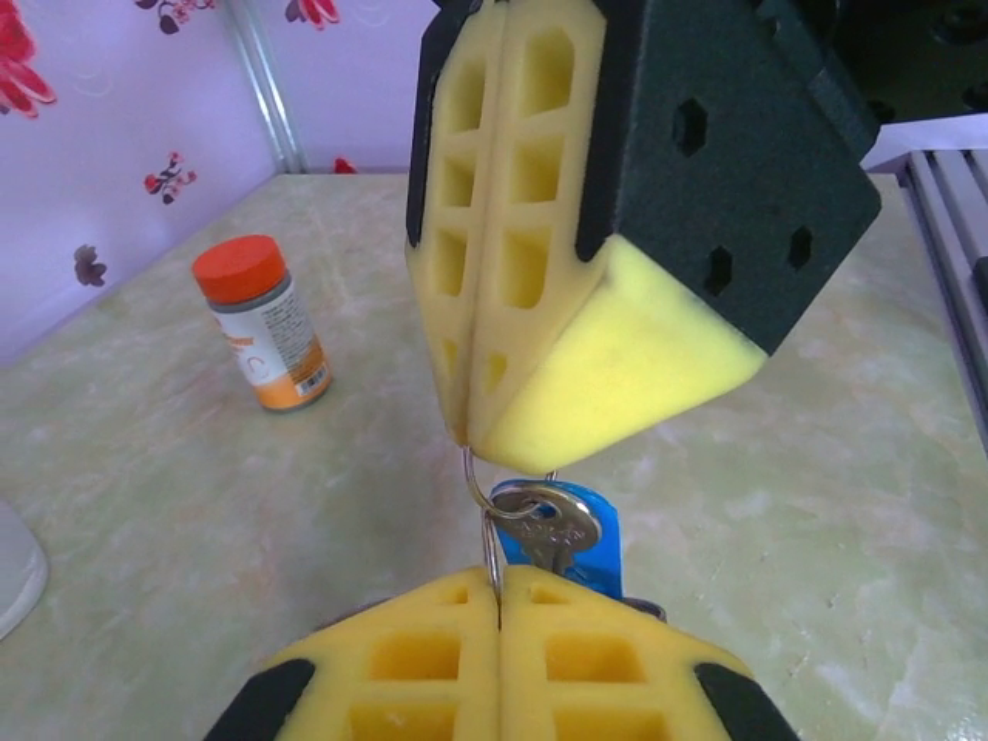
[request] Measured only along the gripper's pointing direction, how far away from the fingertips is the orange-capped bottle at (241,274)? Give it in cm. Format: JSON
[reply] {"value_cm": 26.0}
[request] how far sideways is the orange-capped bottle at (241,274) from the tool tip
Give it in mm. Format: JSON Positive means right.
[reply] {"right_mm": -152}
